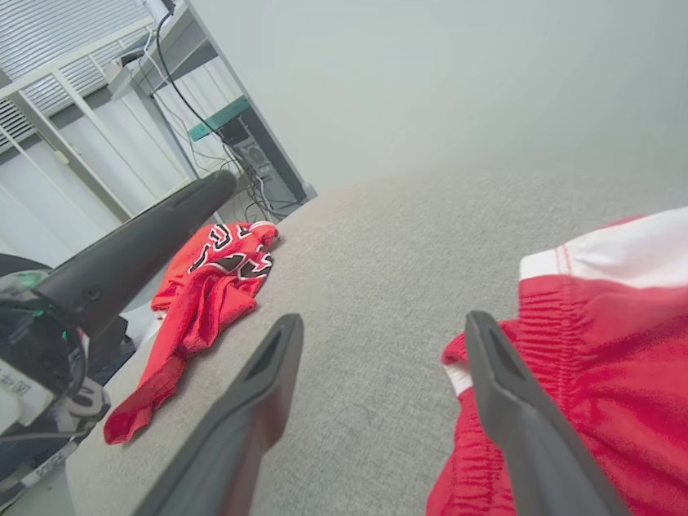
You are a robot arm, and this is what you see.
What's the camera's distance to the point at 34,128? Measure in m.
Seen from the camera, the point at 34,128 lies at a depth of 2.39 m.
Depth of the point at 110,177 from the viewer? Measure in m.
The estimated depth of the point at 110,177 from the camera is 2.60 m.
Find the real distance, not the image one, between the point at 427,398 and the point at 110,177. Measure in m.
The estimated distance from the point at 110,177 to the point at 427,398 is 2.87 m.
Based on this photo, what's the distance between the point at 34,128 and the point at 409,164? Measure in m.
The distance separating the point at 34,128 and the point at 409,164 is roughly 2.43 m.
